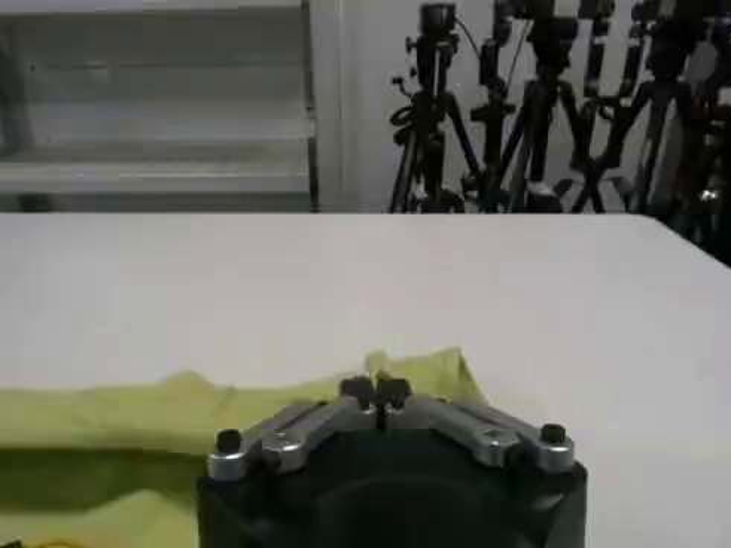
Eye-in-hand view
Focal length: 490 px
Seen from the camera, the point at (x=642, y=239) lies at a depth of 21.3 inches.
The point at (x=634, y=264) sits 19.0 inches from the camera.
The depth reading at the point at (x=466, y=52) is 57.8 inches.
